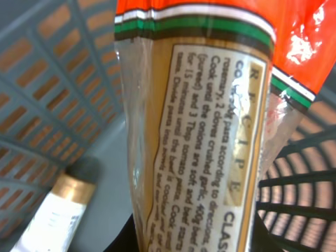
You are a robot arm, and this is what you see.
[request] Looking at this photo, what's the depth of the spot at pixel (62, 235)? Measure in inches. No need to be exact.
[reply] Somewhere near 11 in.
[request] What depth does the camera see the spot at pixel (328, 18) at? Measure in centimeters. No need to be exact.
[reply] Around 7 cm.
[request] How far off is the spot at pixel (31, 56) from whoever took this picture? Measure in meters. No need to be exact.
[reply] I'd say 0.17 m.
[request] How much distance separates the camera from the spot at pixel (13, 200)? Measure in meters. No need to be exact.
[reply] Somewhere near 0.27 m.
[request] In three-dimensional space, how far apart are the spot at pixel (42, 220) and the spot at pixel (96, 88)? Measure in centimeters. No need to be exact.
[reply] Looks like 17 cm.
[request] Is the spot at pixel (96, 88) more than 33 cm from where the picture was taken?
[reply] No
